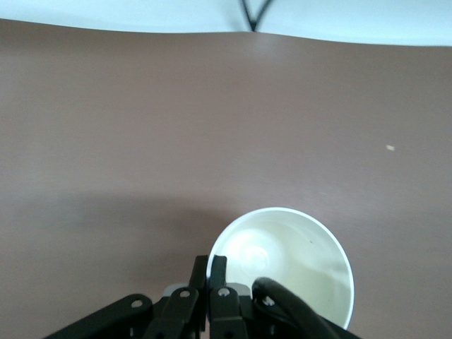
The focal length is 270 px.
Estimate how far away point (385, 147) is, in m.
0.27
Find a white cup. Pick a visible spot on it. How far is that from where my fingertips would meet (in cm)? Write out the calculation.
Where the fingertips would meet: at (209, 270), depth: about 16.4 cm
White cup: at (280, 244), depth: about 18.5 cm
Forward = object depth - fingertip depth = 18.5 - 16.4 = 2.1 cm
Right of the fingertips: about 4.6 cm
Down from the fingertips: about -1.0 cm
Distance = sqrt(forward^2 + right^2 + down^2) = sqrt(2.1^2 + 4.6^2 + (-1.0)^2) = 5.2 cm
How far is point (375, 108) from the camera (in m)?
0.28
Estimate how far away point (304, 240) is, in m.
0.17
